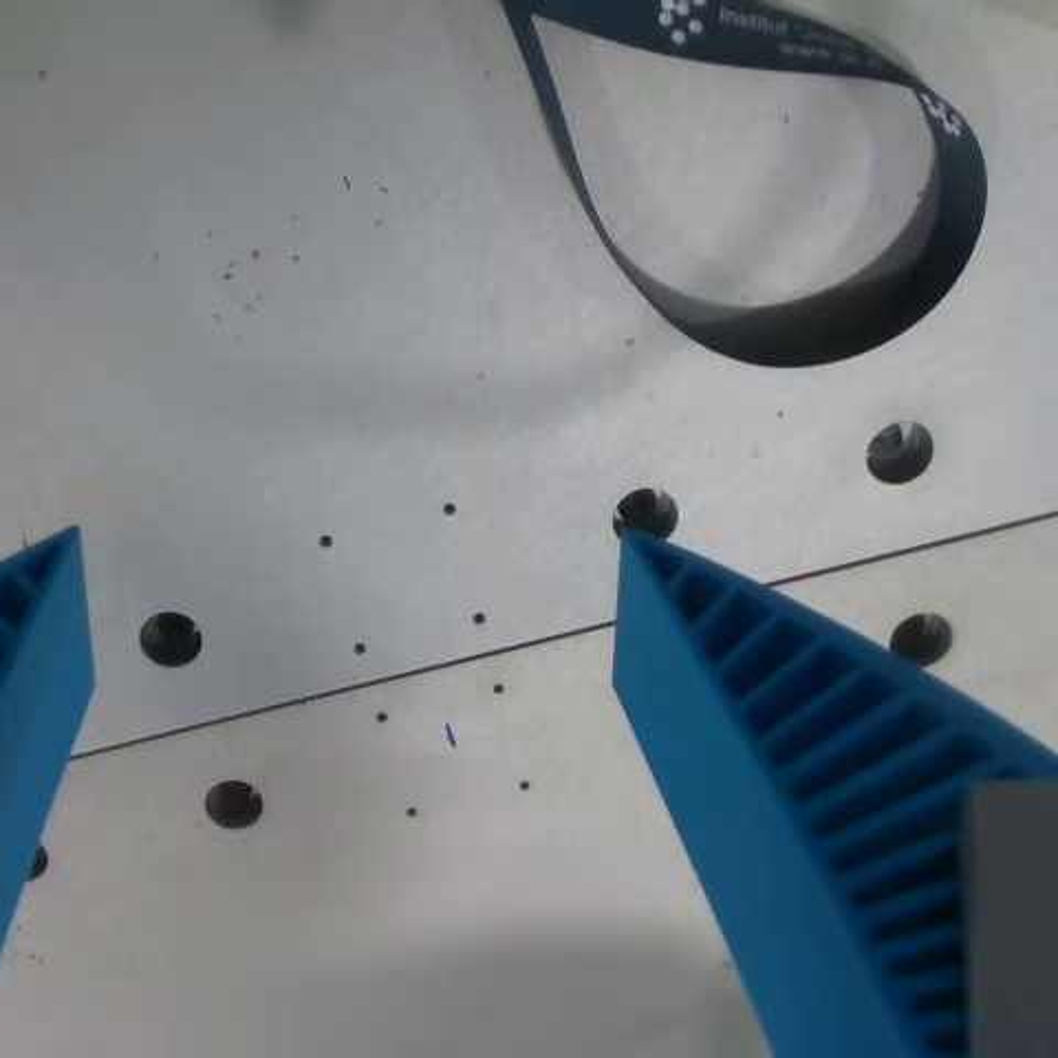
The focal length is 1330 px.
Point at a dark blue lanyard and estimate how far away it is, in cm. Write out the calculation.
Location: (845, 320)
Edge pixels: (571, 182), (986, 182)
Span in pixels = 986 − 571 = 415 px
Actual span ≈ 9.9 cm
Depth = focal length × actual span / span in pixels = 1330 × 9.9 / 415 = 31.7 cm
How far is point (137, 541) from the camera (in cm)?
37.4
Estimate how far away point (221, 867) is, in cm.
42.3
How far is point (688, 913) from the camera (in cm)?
43.4
